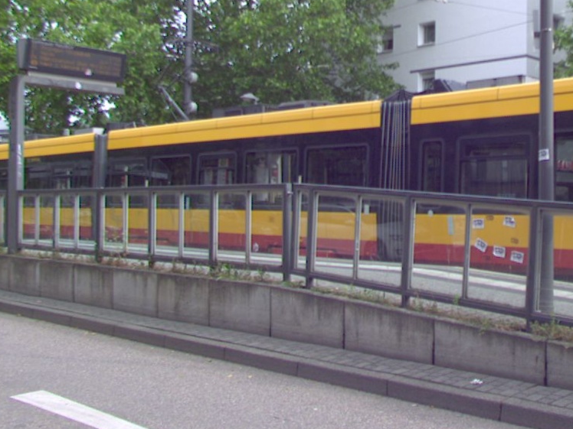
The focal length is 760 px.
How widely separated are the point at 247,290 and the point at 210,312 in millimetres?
684

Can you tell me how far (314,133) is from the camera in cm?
1565

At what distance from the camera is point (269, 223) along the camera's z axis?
653 inches

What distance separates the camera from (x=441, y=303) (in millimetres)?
6103

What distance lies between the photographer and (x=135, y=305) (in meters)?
9.20

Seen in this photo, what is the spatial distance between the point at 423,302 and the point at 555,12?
244 centimetres

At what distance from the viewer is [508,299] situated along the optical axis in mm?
6478

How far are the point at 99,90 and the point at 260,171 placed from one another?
302 inches

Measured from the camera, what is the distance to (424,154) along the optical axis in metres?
13.5

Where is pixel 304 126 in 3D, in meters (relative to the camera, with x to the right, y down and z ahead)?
(0.40, -1.77, 15.86)

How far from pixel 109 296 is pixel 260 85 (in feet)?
91.7

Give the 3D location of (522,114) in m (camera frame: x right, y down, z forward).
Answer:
(3.80, -1.58, 11.89)

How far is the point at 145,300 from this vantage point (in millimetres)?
9097

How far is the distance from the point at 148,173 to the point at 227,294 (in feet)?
42.4

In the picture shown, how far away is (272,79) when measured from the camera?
4165 cm

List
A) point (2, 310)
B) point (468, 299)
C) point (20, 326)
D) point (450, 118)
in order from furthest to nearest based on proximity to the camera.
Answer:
1. point (450, 118)
2. point (2, 310)
3. point (20, 326)
4. point (468, 299)

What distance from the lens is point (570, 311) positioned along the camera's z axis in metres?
5.93

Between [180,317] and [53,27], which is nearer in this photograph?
[180,317]

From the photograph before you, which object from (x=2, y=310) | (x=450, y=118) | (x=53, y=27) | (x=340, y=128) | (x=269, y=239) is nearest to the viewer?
(x=2, y=310)

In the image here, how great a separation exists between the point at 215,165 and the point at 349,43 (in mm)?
14969

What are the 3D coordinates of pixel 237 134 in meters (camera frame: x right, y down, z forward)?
(-1.05, -1.77, 17.55)

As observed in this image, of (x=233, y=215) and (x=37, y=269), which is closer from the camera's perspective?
(x=37, y=269)

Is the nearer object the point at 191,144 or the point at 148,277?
the point at 148,277
